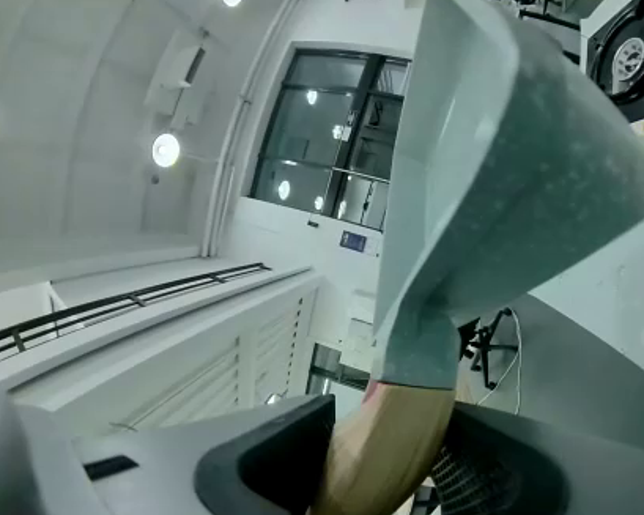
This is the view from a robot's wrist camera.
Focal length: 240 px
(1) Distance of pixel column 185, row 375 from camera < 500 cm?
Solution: yes
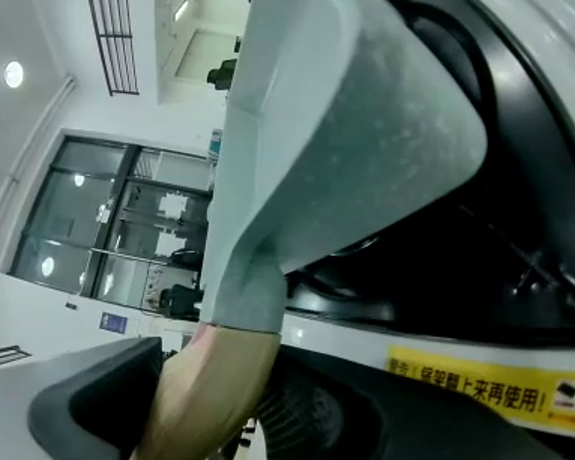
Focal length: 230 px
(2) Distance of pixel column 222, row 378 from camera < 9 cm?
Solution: yes
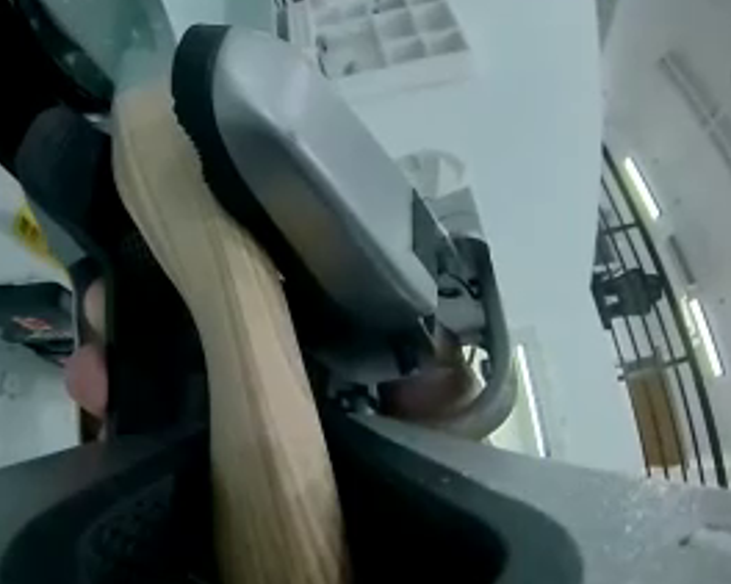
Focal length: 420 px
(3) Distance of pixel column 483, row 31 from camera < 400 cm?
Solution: yes
